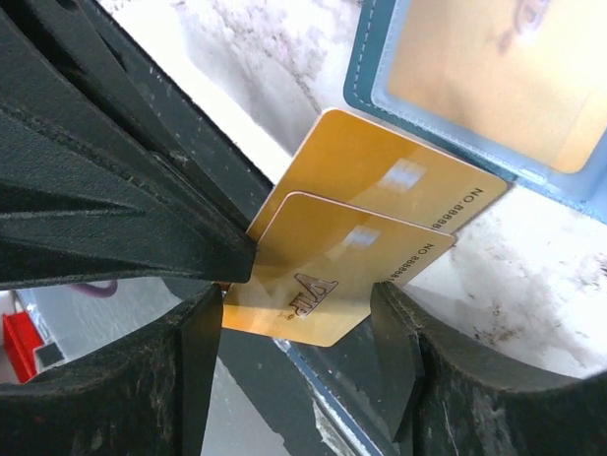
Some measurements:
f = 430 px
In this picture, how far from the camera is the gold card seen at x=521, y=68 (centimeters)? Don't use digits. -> nine centimetres
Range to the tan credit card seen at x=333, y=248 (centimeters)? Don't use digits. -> thirteen centimetres
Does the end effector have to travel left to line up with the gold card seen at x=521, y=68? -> no
